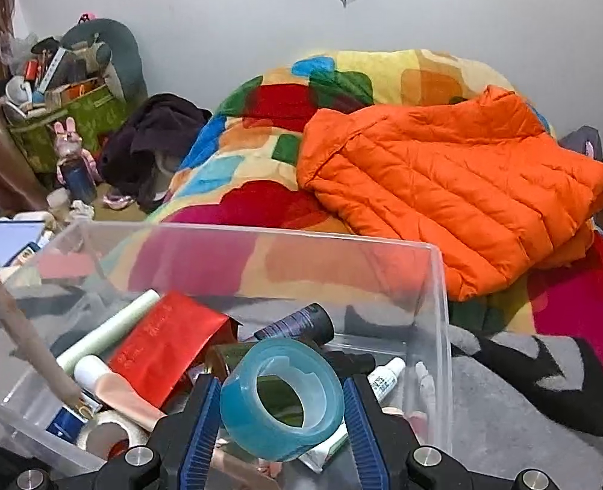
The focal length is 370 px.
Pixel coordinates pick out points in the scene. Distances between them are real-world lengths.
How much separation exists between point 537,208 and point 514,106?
0.787 ft

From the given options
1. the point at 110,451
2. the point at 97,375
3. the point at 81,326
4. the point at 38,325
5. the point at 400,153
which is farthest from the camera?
the point at 400,153

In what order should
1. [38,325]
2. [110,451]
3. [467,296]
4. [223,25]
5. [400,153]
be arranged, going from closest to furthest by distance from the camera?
[110,451] → [38,325] → [467,296] → [400,153] → [223,25]

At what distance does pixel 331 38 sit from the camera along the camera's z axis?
1.46 m

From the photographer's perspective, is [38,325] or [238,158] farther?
[238,158]

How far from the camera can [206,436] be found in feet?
0.28

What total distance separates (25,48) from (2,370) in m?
2.14

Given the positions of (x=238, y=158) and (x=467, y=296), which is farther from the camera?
(x=238, y=158)

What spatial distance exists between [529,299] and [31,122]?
2.00m

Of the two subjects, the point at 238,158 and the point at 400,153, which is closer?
the point at 400,153

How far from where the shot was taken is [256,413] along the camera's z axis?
0.10 meters

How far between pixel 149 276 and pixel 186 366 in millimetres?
91

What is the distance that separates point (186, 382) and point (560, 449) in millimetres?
222

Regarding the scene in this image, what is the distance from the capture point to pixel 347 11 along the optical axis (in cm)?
136.5

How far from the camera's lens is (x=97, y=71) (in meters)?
1.49

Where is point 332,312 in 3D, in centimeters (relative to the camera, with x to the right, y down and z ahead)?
(2.0, 4.3, 23.5)

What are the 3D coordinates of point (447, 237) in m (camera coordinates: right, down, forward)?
(0.168, -0.012, 0.407)

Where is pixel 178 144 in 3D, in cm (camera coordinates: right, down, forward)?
(-30.6, -26.0, 88.6)

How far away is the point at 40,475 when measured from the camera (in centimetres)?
5.5

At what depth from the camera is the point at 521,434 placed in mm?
158

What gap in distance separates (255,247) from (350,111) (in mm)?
616

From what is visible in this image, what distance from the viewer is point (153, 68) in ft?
5.35

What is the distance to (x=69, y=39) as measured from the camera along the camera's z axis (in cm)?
143.0
